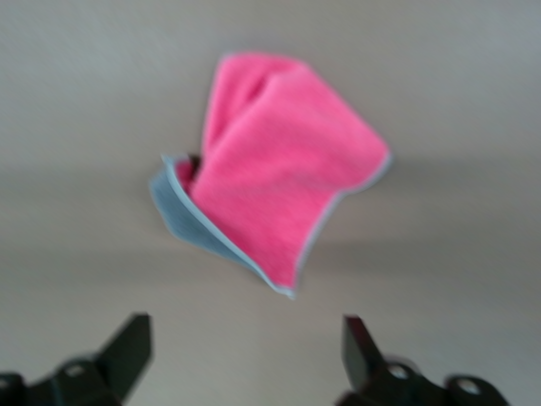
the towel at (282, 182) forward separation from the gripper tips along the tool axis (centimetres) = 12
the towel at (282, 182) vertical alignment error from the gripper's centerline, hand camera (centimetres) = up 6
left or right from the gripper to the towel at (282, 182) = right
